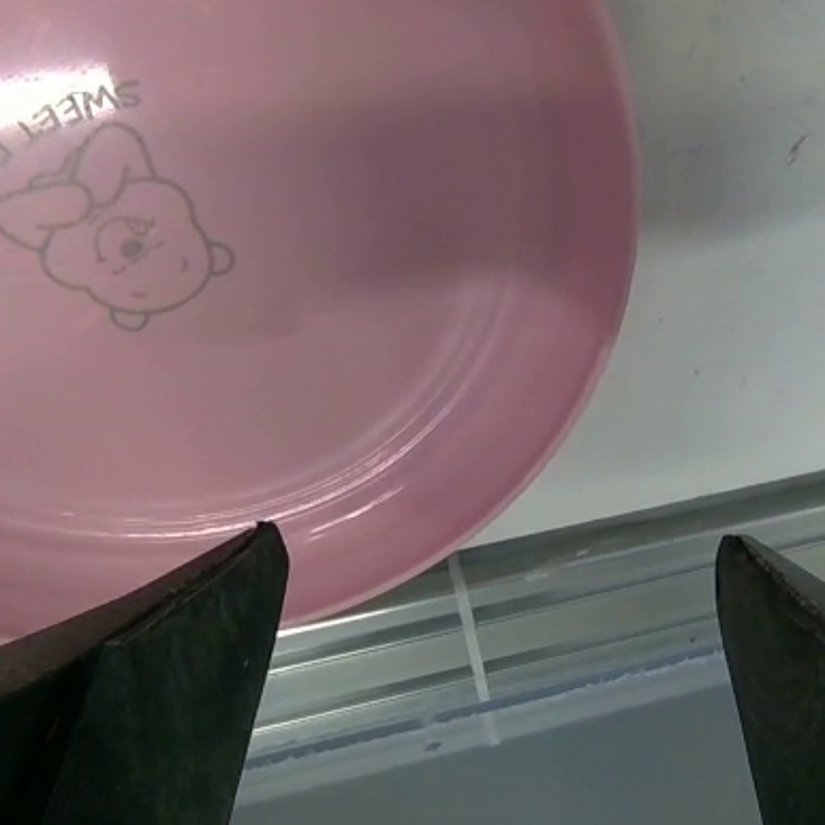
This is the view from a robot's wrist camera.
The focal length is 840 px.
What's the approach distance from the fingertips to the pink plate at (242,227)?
About 2.4 in.
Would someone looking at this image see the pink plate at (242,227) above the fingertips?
Yes.
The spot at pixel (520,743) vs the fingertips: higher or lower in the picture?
Lower.
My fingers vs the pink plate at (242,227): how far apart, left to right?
Left: 2.1 in.
